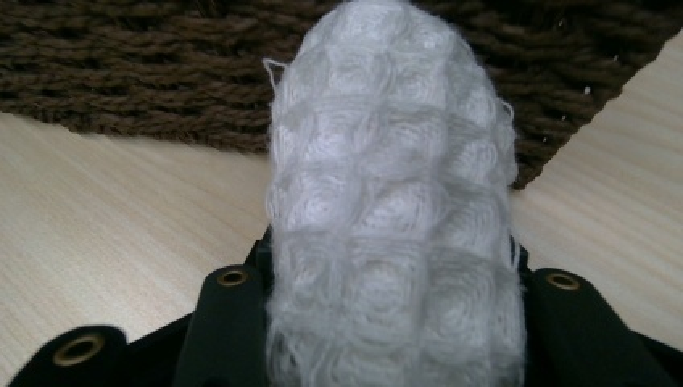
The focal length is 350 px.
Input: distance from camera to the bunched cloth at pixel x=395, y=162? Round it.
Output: ~6cm
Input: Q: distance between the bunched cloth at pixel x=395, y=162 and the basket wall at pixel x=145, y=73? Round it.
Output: ~9cm
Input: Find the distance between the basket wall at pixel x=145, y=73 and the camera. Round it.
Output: ~11cm
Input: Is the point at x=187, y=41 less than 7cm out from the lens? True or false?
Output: false
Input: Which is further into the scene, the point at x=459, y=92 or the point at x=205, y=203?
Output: the point at x=205, y=203
